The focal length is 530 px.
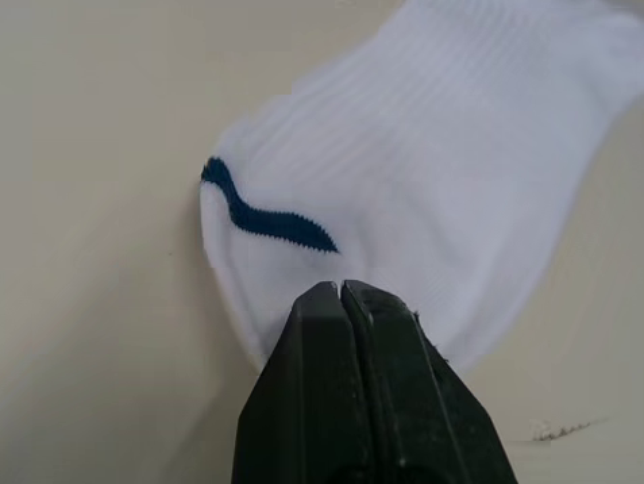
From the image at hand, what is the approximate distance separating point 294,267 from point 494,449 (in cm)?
5.3

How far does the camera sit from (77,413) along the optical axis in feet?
0.329

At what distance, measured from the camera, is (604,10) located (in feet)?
0.655

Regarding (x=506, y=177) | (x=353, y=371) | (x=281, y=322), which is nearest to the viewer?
(x=353, y=371)

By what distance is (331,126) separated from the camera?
0.128m

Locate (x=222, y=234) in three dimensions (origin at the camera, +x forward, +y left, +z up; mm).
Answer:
(103, 20, 1)

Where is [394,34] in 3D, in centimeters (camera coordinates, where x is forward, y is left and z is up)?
(15.8, -2.1, 6.1)

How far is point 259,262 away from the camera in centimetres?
10.3

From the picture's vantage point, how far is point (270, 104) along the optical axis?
129mm

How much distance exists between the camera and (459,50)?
0.164 m

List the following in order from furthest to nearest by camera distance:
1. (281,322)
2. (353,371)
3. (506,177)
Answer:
1. (506,177)
2. (281,322)
3. (353,371)

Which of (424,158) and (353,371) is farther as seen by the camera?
(424,158)

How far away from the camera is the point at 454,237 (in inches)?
4.87

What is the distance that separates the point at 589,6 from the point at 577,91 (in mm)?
43

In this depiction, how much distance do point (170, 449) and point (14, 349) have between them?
0.123 ft

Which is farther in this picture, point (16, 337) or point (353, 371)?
point (16, 337)

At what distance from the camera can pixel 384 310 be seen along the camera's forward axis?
0.076 metres

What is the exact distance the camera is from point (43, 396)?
0.329 ft

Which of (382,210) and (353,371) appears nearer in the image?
(353,371)

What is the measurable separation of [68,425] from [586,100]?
6.99 inches

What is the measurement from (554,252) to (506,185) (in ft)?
0.068

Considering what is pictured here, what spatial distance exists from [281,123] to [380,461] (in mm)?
86

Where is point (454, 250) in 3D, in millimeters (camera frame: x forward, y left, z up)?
(122, -30, -2)
